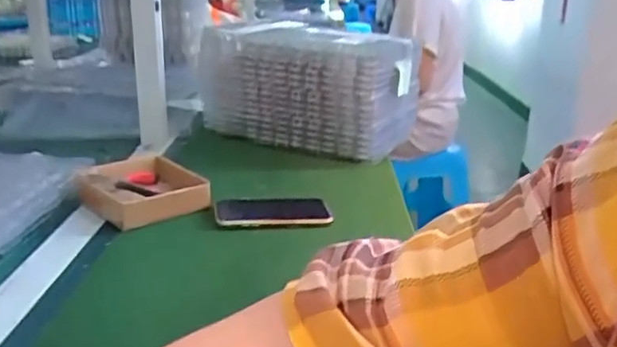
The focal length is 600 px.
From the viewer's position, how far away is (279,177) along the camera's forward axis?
1066 millimetres

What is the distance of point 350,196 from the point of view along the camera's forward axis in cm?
111.8

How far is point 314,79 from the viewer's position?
3.542 feet

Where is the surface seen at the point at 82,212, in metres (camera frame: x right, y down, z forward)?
(-0.303, 0.053, 0.801)

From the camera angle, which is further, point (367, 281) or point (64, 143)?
point (64, 143)

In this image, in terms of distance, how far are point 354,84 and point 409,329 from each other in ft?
2.72

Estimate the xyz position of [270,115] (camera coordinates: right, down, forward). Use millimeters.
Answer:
(-74, -112, 1165)

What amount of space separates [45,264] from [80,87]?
108.1 cm

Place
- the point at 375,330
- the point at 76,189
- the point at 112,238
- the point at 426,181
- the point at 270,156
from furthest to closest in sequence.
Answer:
the point at 426,181 → the point at 270,156 → the point at 76,189 → the point at 112,238 → the point at 375,330

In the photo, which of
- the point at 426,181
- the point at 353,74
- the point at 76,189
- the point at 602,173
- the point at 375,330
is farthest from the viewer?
the point at 426,181

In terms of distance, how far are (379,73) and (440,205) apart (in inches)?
64.74

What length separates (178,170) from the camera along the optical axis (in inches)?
34.29

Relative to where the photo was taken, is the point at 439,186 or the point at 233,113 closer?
the point at 233,113

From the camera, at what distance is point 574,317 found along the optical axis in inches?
8.14

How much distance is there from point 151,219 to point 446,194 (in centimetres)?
189.9

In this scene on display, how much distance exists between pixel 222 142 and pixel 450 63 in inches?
39.49

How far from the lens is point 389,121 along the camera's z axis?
1.09 m

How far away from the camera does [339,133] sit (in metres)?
1.09

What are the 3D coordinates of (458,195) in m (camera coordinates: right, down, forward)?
(0.634, 0.092, 2.522)

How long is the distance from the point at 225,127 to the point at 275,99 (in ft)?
0.53

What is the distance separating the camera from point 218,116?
125.3cm

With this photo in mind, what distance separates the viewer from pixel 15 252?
715mm

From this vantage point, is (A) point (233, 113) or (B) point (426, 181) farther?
(B) point (426, 181)
